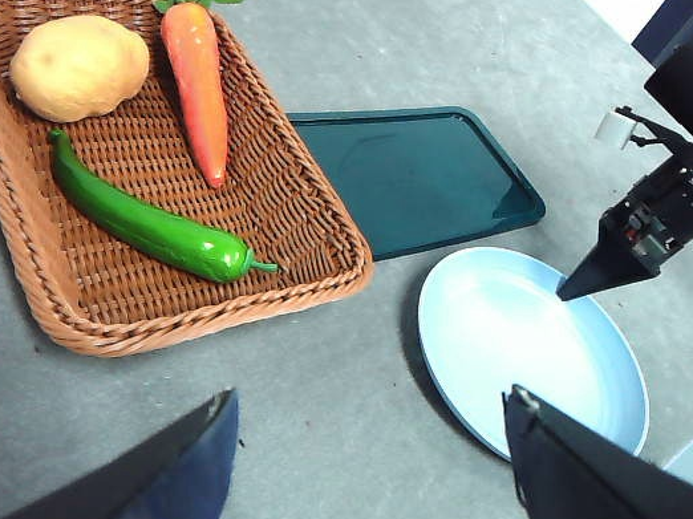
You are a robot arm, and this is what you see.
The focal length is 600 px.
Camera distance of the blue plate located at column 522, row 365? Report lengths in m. 0.473
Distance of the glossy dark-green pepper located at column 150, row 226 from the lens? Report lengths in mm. 360
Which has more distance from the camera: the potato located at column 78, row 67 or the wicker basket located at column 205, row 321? potato
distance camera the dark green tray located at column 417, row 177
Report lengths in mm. 562
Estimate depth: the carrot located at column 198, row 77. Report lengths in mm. 434
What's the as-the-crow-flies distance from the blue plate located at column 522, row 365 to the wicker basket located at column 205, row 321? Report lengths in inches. 10.4
